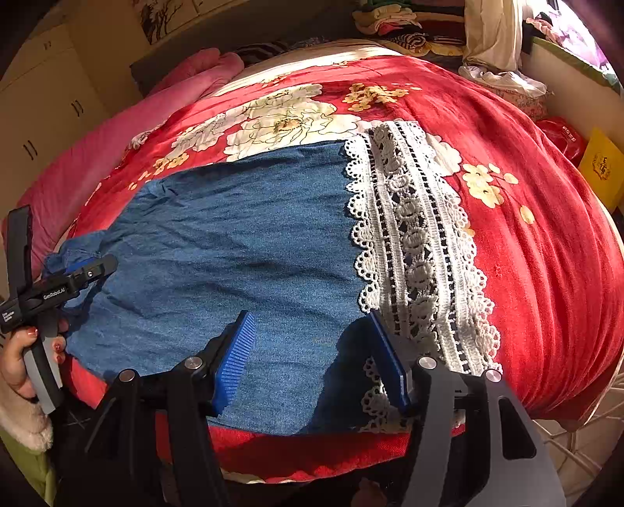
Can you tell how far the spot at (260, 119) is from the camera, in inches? Estimated at 12.0 inches.
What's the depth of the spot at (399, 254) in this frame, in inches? The camera is 4.7 inches from the spot at (399, 254).
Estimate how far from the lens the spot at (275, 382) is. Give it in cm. Estimated at 10.3 centimetres.
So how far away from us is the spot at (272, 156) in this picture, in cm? Estimated at 18.2 centimetres.
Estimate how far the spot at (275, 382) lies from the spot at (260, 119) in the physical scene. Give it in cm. Best guess: 33.6 centimetres.
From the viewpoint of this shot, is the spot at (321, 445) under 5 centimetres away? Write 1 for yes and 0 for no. 0
